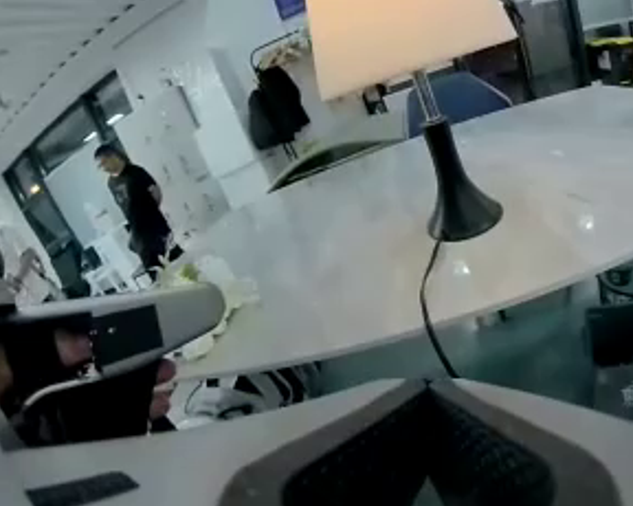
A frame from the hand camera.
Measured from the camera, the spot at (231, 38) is 3.02 metres away.
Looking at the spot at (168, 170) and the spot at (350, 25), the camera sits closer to the spot at (350, 25).
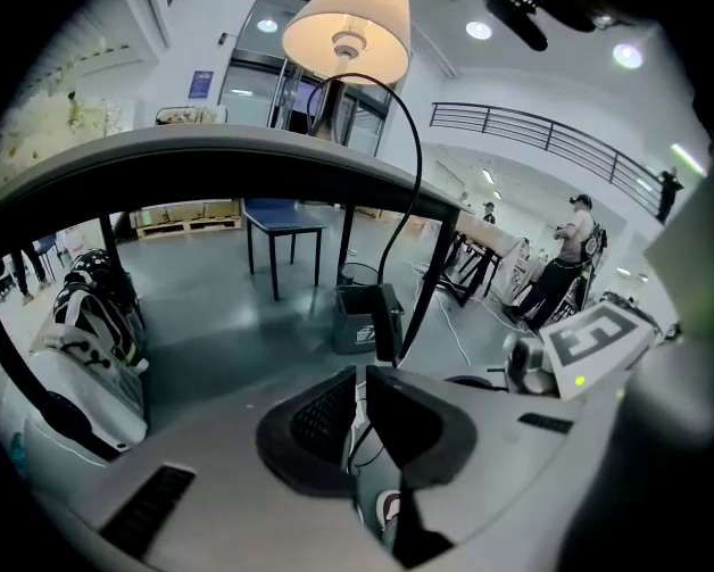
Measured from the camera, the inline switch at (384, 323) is 0.12 metres away.
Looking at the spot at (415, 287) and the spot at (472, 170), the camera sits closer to the spot at (415, 287).
